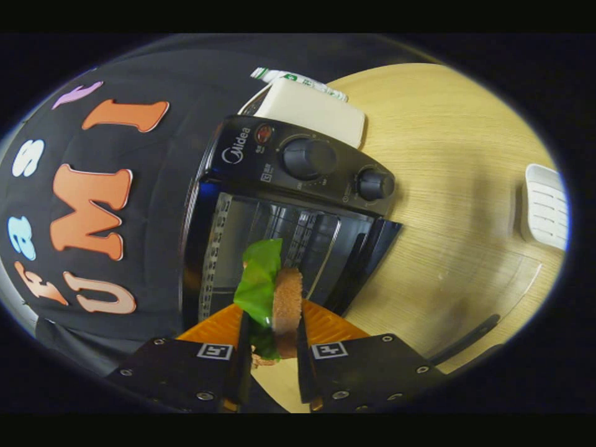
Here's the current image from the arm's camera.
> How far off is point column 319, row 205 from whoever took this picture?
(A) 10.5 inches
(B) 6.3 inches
(B)
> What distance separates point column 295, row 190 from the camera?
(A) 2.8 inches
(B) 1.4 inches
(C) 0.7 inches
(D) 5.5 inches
(D)
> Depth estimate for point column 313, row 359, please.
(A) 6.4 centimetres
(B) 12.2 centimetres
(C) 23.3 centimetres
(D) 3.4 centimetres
(A)
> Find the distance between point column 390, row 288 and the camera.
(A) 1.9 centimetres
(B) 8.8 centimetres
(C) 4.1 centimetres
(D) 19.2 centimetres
(D)
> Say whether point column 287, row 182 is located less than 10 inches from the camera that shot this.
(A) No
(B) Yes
(B)
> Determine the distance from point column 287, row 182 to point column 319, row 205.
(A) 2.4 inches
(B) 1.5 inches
(B)
